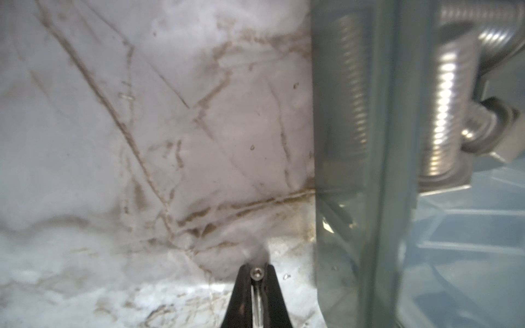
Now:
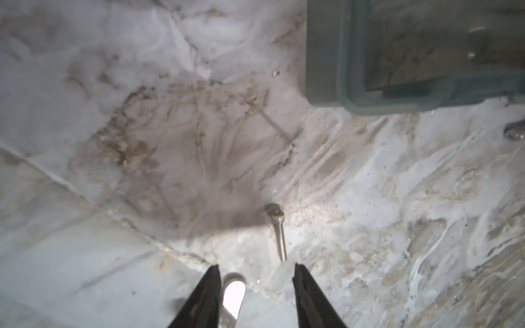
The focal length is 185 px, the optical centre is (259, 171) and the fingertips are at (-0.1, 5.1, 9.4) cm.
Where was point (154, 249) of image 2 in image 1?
out of view
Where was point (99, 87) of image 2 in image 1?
[124, 311]
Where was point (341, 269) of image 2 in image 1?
out of view
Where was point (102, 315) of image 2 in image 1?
out of view
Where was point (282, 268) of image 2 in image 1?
out of view
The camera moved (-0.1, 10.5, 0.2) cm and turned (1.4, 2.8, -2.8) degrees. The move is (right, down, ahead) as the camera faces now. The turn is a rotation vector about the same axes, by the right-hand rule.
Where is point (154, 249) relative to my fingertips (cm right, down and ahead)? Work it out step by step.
In image 1: out of view, so can't triangulate
Depth by eye ≈ 11.5 cm
Right of the camera ≈ -6.5 cm
Down from the camera ≈ 4.5 cm
Offset = (right, down, depth) − fingertips = (-6.5, 4.5, 11.5) − (-0.1, 5.1, 9.4) = (-6.4, -0.6, 2.1) cm
Is that point where the fingertips would close? no
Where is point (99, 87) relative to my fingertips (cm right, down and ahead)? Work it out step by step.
In image 1: (124, 311)
Lens distortion: small
With the camera's turn undone = (124, 311) rotated by (-1.4, -2.8, 2.8) degrees = (99, 317)
Disparity in y = 317 − 87 = 230 px
Pixels from centre = 317 − 171 = 146 px
Depth = (focal length × move down − pixels from centre × move ahead) / disparity = (185 × 10.5 − 146 × 0.2) / 230 = (1942.5 − 29.2) / 230 = 1913.3 / 230 = 8.3 cm
Right of the camera ≈ -7.2 cm
Down from the camera ≈ -3.6 cm
Offset = (right, down, depth) − fingertips = (-7.2, -3.6, 8.3) − (-0.1, 5.1, 9.4) = (-7.1, -8.7, -1.1) cm
Is that point where the fingertips would close? no
